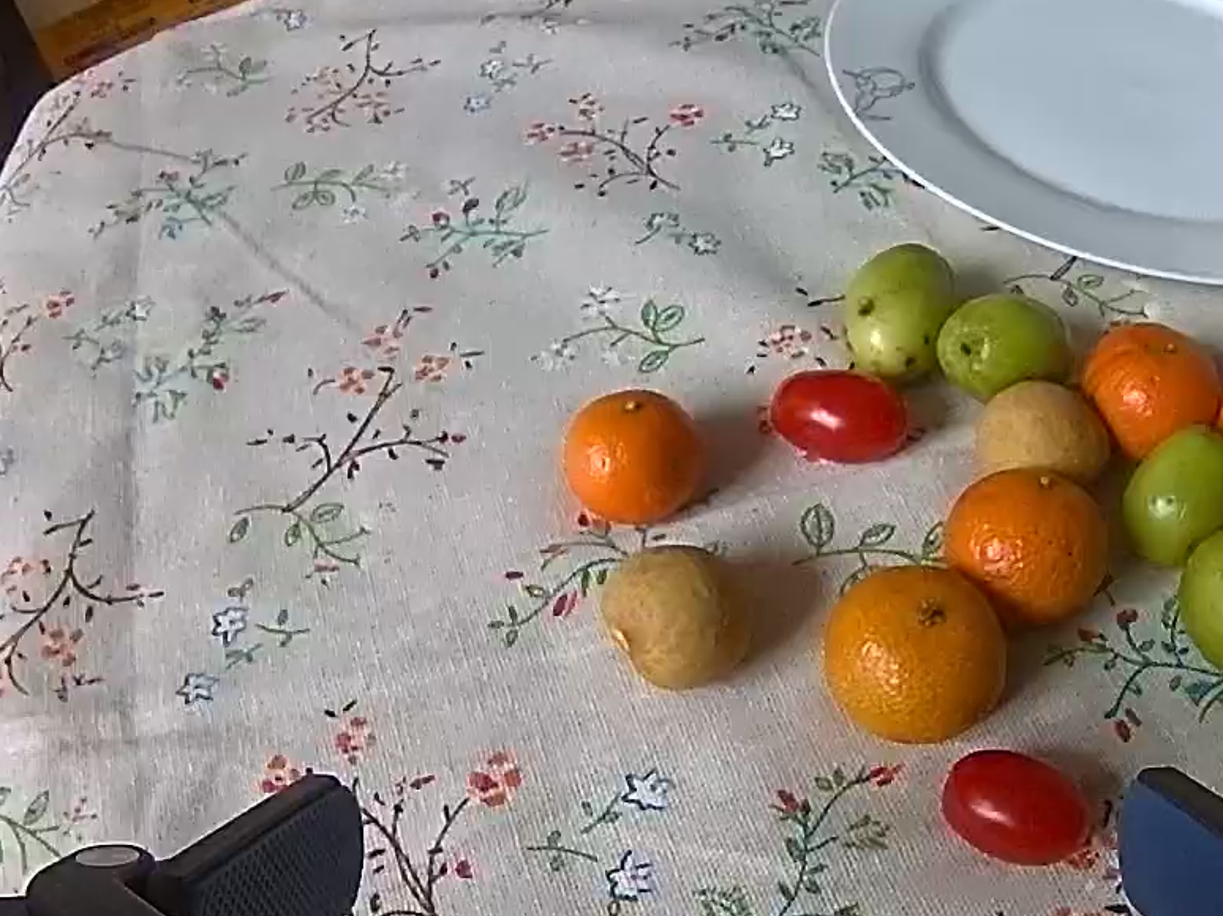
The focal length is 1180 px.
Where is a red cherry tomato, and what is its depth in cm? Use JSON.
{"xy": [1002, 803], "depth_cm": 19.8}
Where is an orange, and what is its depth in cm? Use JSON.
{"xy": [915, 653], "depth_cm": 20.7}
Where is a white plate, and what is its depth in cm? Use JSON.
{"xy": [1152, 105], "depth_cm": 34.3}
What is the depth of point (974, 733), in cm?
22.2
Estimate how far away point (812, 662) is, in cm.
23.6
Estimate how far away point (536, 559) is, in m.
0.250
